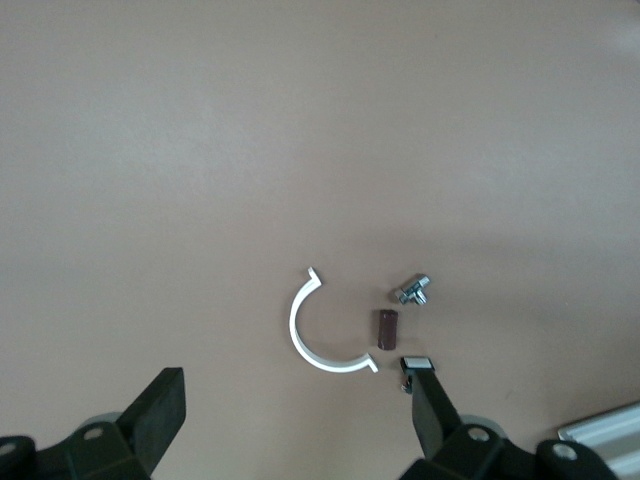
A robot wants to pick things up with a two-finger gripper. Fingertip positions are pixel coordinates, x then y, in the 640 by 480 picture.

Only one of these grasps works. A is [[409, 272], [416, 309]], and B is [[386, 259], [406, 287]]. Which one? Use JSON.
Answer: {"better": "A", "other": "finger_hits_object"}

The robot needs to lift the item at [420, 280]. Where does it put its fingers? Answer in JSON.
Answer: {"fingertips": [[405, 278], [424, 306]]}

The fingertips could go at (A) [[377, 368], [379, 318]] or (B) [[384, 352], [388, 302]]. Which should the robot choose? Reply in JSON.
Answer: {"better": "B", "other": "finger_hits_object"}

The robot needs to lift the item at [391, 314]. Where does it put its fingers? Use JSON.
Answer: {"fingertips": [[372, 327], [400, 328]]}

